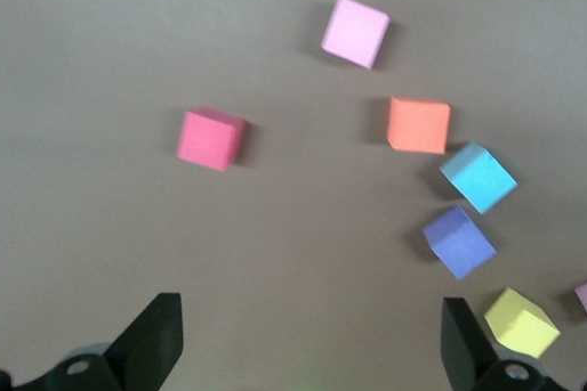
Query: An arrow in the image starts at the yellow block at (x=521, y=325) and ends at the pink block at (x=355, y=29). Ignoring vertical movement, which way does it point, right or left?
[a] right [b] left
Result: b
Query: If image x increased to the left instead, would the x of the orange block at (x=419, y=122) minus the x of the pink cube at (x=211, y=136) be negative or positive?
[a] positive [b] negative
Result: b
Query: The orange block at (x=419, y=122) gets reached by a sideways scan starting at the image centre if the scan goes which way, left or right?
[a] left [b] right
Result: b
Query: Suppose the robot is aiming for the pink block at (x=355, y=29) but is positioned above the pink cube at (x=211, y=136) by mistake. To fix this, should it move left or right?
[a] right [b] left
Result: a
